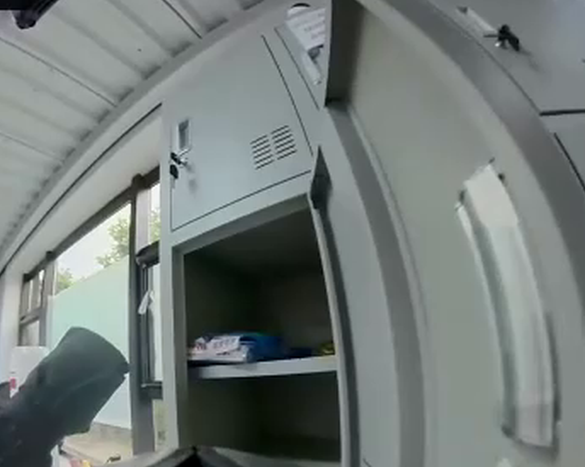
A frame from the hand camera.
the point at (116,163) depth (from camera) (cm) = 155.9
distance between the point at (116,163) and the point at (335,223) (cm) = 183.1
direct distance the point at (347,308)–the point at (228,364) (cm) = 20.7
